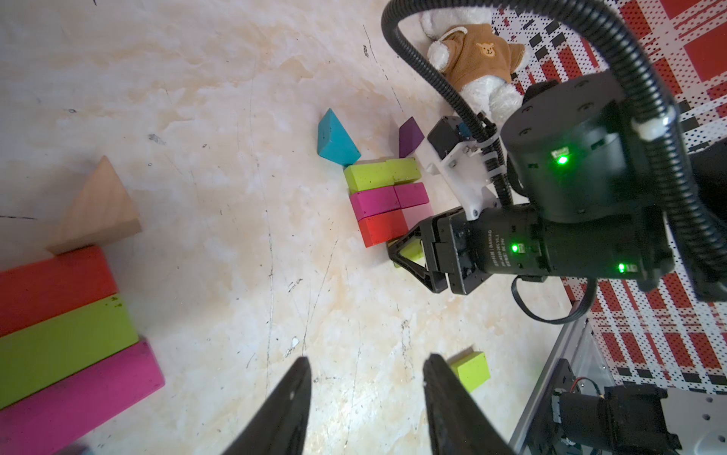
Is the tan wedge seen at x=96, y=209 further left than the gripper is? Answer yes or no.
yes
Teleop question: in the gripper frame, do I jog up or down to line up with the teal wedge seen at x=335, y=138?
up
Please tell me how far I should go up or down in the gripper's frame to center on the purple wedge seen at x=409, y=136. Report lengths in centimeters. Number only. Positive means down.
-2.9
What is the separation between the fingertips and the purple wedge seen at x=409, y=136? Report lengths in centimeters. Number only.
32.0
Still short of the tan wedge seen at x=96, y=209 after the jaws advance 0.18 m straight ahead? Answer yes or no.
no
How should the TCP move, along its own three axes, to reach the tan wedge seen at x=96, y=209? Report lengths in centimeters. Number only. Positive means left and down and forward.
[+15.4, -3.0, +7.1]
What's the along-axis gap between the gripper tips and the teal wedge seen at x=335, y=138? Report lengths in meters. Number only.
0.213
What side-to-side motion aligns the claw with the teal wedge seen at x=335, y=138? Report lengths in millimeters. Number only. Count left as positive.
+34
